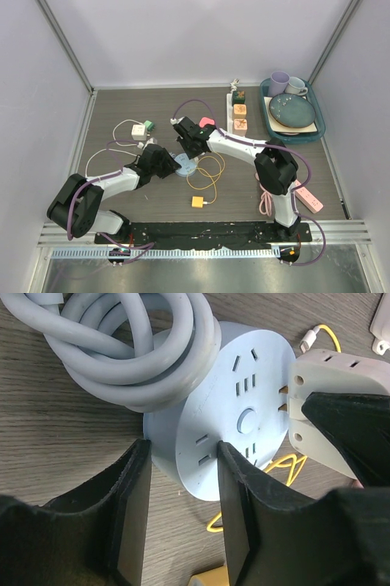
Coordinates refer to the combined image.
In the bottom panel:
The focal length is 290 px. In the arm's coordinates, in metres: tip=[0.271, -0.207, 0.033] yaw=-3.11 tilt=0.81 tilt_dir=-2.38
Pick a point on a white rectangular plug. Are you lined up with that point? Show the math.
White rectangular plug: at (321, 377)
Going straight down, the gripper lands at: (184, 446)
Error right in the image ≈ 0.057 m
Error up in the image ≈ 0.035 m
Image right, in the arm's axes = (cos(yaw), sin(yaw)) = (cos(-3.11), sin(-3.11)) = (-1.000, -0.032)
Image up, in the arm's axes = (-sin(yaw), cos(yaw)) = (0.032, -1.000)
Move = error right × image right + error up × image up = 0.057 × (-1.000, -0.032) + 0.035 × (0.032, -1.000) = (-0.056, -0.037) m
Target = tip + move = (0.271, -0.207) + (-0.056, -0.037) = (0.215, -0.244) m
Distance to move = √((-0.056)² + (-0.037)²) = 0.067 m
Lined up (within 0.02 m)? 0.067 ≥ 0.02, so no
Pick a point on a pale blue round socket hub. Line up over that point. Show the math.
Pale blue round socket hub: at (237, 417)
Going straight down, the gripper lands at: (184, 446)
Error right in the image ≈ 0.025 m
Error up in the image ≈ 0.014 m
Image right, in the arm's axes = (cos(yaw), sin(yaw)) = (cos(-3.11), sin(-3.11)) = (-1.000, -0.032)
Image up, in the arm's axes = (-sin(yaw), cos(yaw)) = (0.032, -1.000)
Move = error right × image right + error up × image up = 0.025 × (-1.000, -0.032) + 0.014 × (0.032, -1.000) = (-0.025, -0.015) m
Target = tip + move = (0.271, -0.207) + (-0.025, -0.015) = (0.246, -0.222) m
Distance to move = √((-0.025)² + (-0.015)²) = 0.029 m
Already lined up (within 0.02 m)? 0.029 ≥ 0.02, so no
